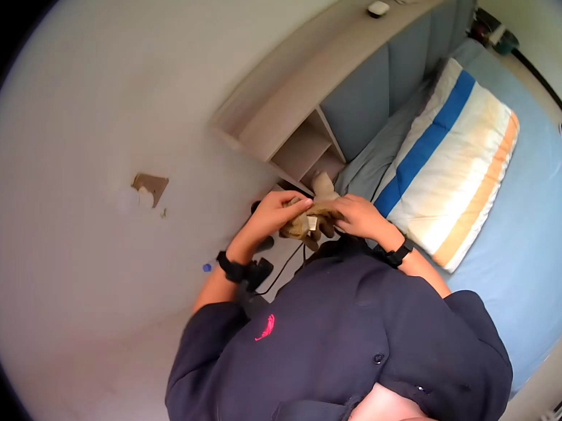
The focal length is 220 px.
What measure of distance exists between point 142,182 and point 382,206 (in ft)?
2.455

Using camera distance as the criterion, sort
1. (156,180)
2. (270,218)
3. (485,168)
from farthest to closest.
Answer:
(485,168), (156,180), (270,218)

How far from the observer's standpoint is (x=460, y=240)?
2.043 ft

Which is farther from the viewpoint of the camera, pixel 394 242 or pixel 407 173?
pixel 407 173

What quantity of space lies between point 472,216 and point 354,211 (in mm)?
596

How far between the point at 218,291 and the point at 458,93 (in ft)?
3.464

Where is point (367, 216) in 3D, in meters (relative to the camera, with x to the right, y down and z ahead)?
(0.172, 0.010, 0.422)

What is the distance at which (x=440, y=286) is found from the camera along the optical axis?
12.97 inches

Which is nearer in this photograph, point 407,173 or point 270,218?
point 270,218

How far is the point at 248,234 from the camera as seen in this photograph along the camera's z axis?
0.364 metres

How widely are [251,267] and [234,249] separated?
5.1 cm

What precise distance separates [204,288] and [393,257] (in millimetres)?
374

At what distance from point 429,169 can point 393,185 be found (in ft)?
0.510

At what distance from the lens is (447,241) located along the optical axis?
634 mm

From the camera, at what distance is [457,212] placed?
24.76 inches

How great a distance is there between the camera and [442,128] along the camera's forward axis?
64.7 cm

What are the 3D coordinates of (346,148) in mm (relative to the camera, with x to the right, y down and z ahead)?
(232, -227, 762)

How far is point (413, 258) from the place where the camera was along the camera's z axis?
0.369m

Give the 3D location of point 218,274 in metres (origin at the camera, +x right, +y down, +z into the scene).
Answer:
(-0.114, 0.111, 0.373)

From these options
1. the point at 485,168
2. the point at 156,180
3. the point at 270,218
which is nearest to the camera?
the point at 270,218

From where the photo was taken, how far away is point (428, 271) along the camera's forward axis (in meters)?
0.350

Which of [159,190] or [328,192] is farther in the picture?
[328,192]

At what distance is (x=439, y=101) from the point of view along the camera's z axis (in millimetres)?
635
